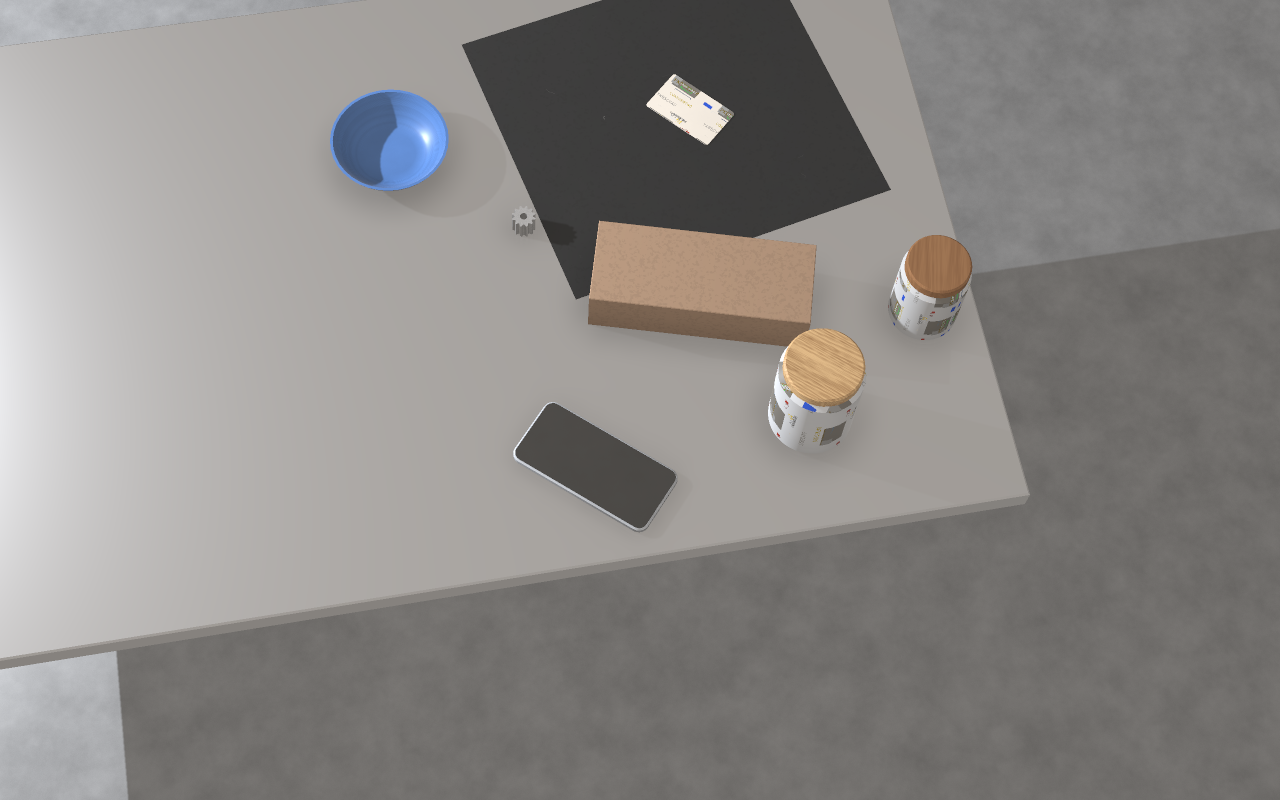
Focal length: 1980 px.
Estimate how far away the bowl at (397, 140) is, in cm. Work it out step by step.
True size ≈ 12.9 cm
Opposite edges: (330, 140), (448, 140)
Apparent size = 448 - 330 = 118 px
Depth = focal length · true size / apparent size = 1980 · 12.9 / 118 = 216.5 cm
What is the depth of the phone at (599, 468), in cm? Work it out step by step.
True size ≈ 16.0 cm
Opposite edges: (529, 427), (661, 505)
Apparent size = √((661 - 529)² + (505 - 427)²) = 153 px
Depth = focal length · true size / apparent size = 1980 · 16.0 / 153 = 207.1 cm
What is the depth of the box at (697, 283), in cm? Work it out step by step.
True size ≈ 23.3 cm
Opposite edges: (592, 272), (812, 297)
Apparent size = √((812 - 592)² + (297 - 272)²) = 221 px
Depth = focal length · true size / apparent size = 1980 · 23.3 / 221 = 208.8 cm
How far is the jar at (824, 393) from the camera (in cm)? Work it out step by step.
True size ≈ 8.4 cm
Opposite edges: (776, 377), (857, 404)
Apparent size = √((857 - 776)² + (404 - 377)²) = 85 px
Depth = focal length · true size / apparent size = 1980 · 8.4 / 85 = 195.7 cm
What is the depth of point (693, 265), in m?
2.084
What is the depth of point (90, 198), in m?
2.156
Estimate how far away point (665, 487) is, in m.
2.034
